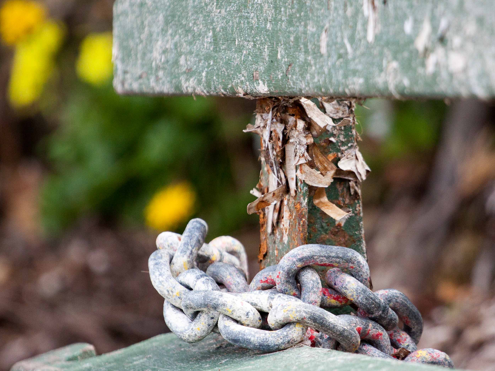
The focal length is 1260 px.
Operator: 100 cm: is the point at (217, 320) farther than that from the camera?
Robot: no
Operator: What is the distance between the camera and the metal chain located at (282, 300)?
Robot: 54.5 cm
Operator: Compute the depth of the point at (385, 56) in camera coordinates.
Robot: 50.7 cm
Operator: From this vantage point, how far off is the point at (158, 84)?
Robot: 58.3 cm
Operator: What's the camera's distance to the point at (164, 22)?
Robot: 57.9 cm
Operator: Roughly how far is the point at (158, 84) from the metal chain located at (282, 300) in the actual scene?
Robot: 11.8 cm
